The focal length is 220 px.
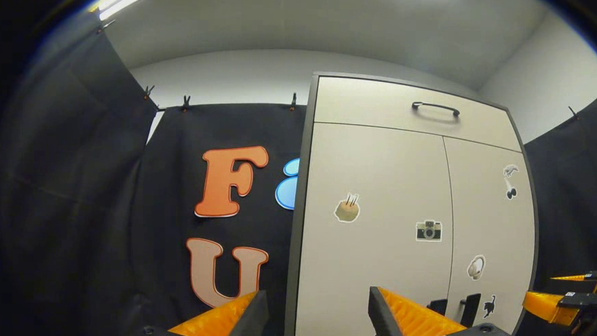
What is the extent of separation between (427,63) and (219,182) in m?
2.370

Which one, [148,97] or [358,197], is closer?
[358,197]

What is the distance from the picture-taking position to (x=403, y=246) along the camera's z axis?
0.296 m

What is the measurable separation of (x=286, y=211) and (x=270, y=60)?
5.834ft

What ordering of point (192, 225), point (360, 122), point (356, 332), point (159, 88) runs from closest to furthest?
point (356, 332)
point (360, 122)
point (192, 225)
point (159, 88)

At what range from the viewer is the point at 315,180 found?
0.361 m

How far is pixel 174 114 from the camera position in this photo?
3.213 ft

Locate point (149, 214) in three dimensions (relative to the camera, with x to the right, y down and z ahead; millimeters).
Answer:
(-590, 183, 693)

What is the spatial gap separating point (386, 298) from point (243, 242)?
2.225 ft

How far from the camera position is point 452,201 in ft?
1.036

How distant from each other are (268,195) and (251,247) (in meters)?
0.226

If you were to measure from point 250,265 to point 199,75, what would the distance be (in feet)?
6.530

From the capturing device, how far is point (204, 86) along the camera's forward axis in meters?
1.763

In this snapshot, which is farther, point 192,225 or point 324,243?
point 192,225

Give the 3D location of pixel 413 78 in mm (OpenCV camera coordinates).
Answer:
(1159, -1114, 1880)

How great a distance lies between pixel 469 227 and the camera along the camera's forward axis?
28.8 cm

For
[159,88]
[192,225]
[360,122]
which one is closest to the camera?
[360,122]

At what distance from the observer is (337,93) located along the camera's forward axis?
17.73 inches

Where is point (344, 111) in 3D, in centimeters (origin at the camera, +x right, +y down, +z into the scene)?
(9.1, -13.2, 42.4)

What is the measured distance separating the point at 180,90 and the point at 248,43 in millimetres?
890

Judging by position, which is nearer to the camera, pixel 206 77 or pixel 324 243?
pixel 324 243

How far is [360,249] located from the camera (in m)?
0.303

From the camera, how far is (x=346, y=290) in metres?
0.276
